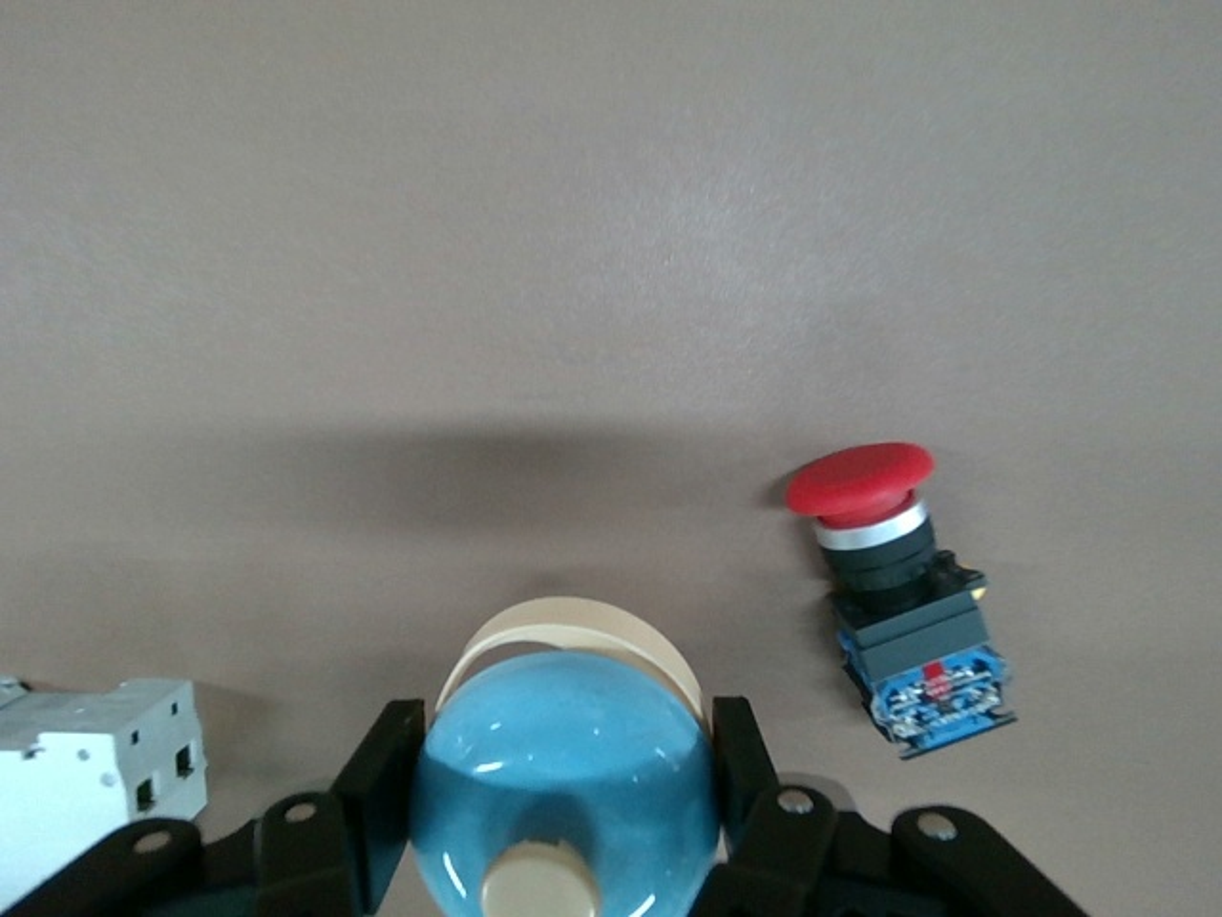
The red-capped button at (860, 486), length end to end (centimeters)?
approx. 3.6 centimeters

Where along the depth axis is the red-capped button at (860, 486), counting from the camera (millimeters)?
approx. 181 millimeters

